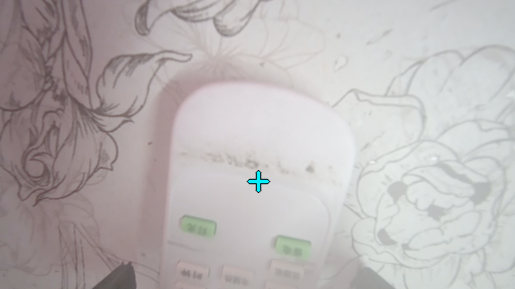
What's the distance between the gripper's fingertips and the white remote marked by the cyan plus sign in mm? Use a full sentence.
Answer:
From the end effector fingertips to the white remote marked by the cyan plus sign it is 50 mm.
